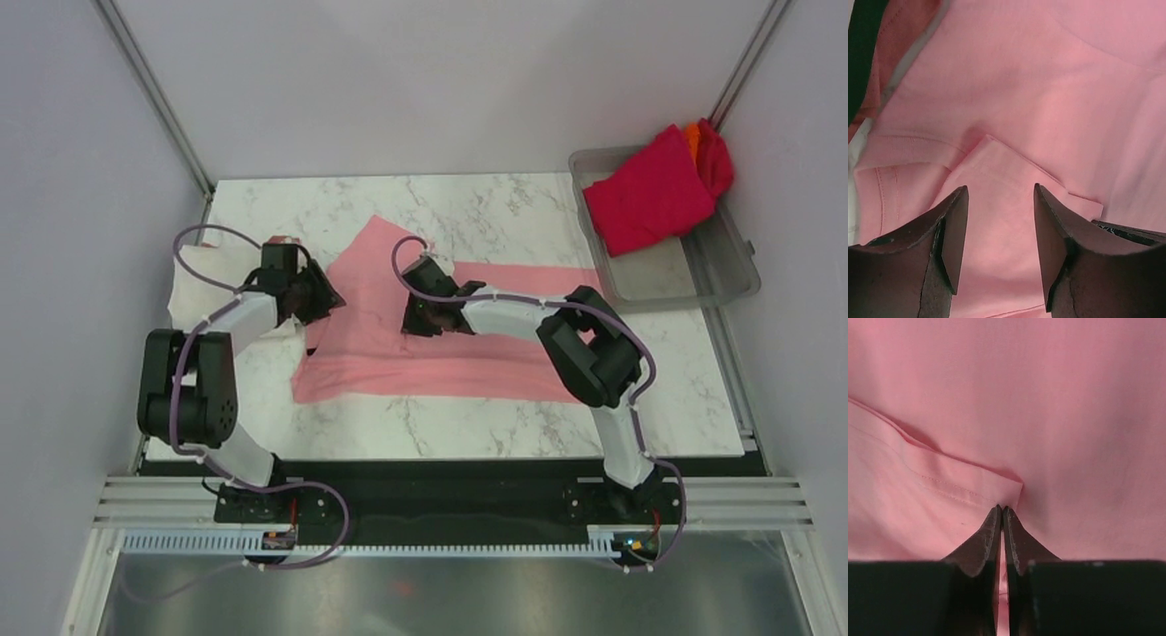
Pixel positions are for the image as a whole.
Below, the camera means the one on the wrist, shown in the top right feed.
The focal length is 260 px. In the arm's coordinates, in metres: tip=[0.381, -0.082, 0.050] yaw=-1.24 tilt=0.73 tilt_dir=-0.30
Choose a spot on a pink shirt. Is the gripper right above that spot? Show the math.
Pink shirt: at (1065, 99)
Where the gripper would land: (975, 172)
Error right in the image ~ 0.075 m
Error up in the image ~ 0.046 m
Image right, in the arm's axes = (cos(yaw), sin(yaw)) = (cos(-1.24), sin(-1.24)) = (0.325, -0.946)
Image up, in the arm's axes = (-sin(yaw), cos(yaw)) = (0.946, 0.325)
Move = error right * image right + error up * image up = 0.075 * (0.325, -0.946) + 0.046 * (0.946, 0.325) = (0.068, -0.056) m
New position = tip + move = (0.381, -0.082) + (0.068, -0.056) = (0.449, -0.138) m
Length of the move = sqrt(0.068**2 + (-0.056)**2) = 0.088 m
Lined up (within 0.02 m)? 0.088 >= 0.02, so no
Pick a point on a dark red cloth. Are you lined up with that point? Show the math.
Dark red cloth: at (896, 40)
Where the gripper would land: (975, 172)
Error right in the image ~ -0.043 m
Error up in the image ~ 0.082 m
Image right, in the arm's axes = (cos(yaw), sin(yaw)) = (cos(-1.24), sin(-1.24)) = (0.325, -0.946)
Image up, in the arm's axes = (-sin(yaw), cos(yaw)) = (0.946, 0.325)
Move = error right * image right + error up * image up = -0.043 * (0.325, -0.946) + 0.082 * (0.946, 0.325) = (0.064, 0.067) m
New position = tip + move = (0.381, -0.082) + (0.064, 0.067) = (0.445, -0.015) m
Length of the move = sqrt(0.064**2 + 0.067**2) = 0.093 m
Lined up (within 0.02 m)? 0.093 >= 0.02, so no
